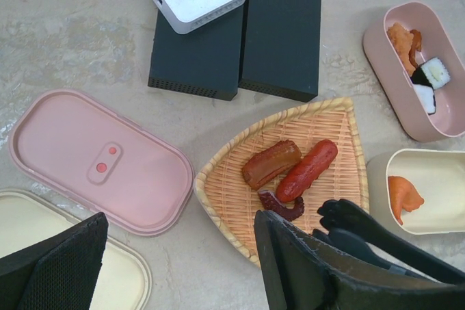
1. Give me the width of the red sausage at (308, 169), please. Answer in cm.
2.6 cm
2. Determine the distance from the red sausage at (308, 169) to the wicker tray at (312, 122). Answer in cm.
6.0 cm
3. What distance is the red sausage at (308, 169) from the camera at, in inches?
12.9 in
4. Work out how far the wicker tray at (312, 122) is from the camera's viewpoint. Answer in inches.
13.7 in
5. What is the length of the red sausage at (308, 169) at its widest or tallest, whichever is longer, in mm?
93 mm
